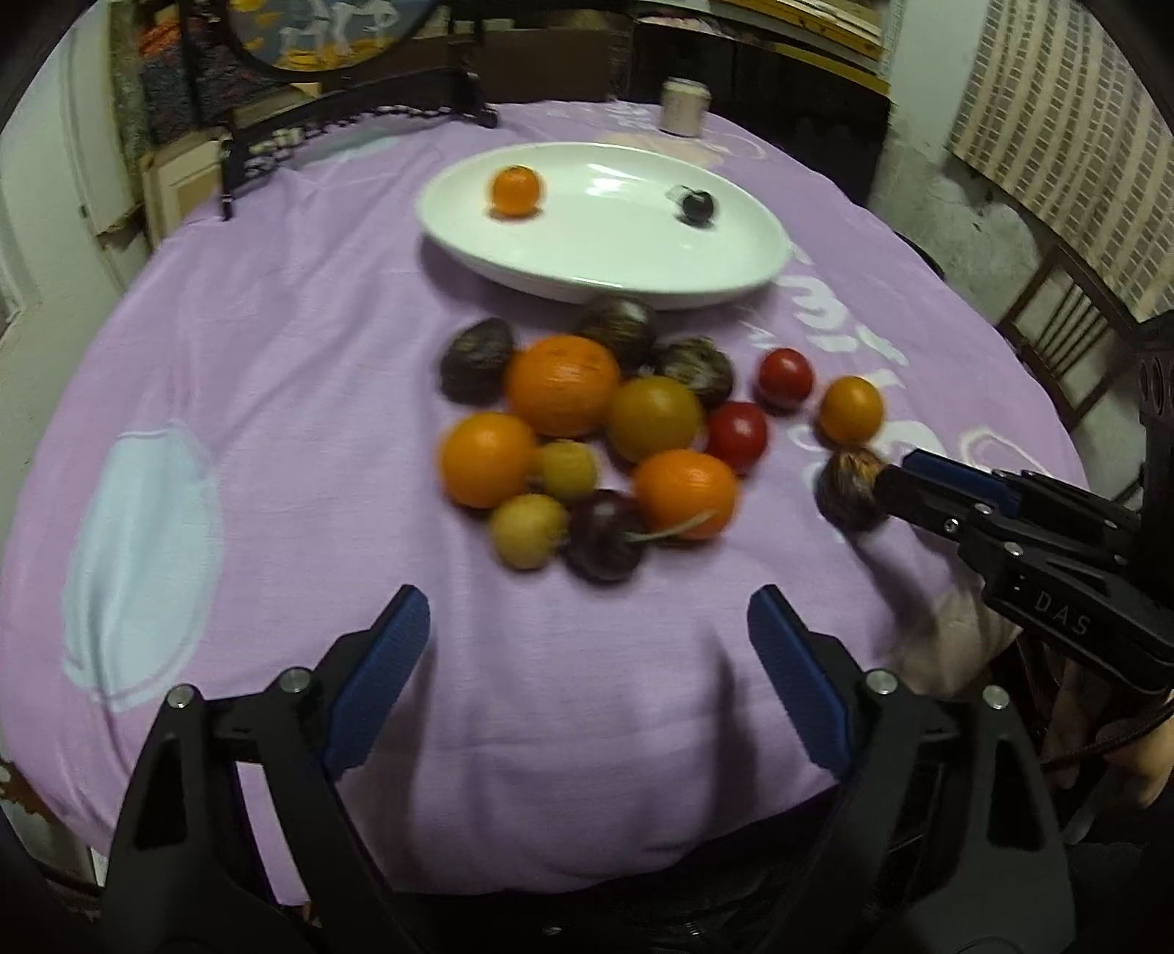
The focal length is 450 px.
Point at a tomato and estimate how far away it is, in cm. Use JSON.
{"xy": [739, 428], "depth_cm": 17.4}
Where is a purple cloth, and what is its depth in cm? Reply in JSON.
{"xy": [230, 494], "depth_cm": 15.4}
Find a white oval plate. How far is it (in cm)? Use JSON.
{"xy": [605, 230], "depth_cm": 29.2}
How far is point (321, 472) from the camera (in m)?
0.167
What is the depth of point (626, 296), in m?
0.198
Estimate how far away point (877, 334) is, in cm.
26.5
